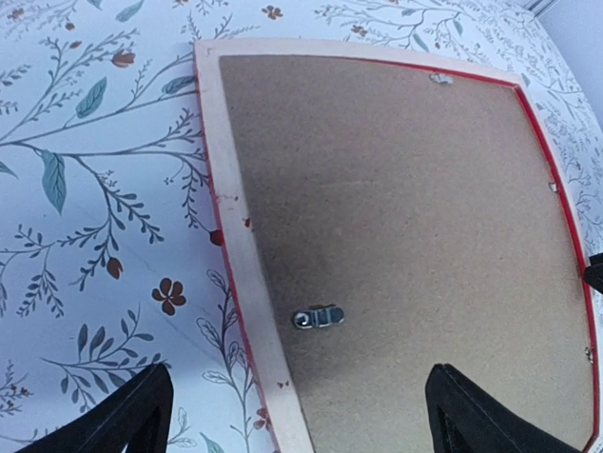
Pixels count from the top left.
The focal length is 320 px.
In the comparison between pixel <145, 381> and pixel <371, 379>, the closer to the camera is pixel <145, 381>.
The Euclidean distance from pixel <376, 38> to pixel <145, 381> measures 0.280 meters.
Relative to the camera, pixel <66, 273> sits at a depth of 0.131 meters.
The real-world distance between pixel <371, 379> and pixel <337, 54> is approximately 0.210 meters.
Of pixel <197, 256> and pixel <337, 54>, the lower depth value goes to pixel <197, 256>.
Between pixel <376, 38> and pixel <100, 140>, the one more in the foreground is pixel <100, 140>.
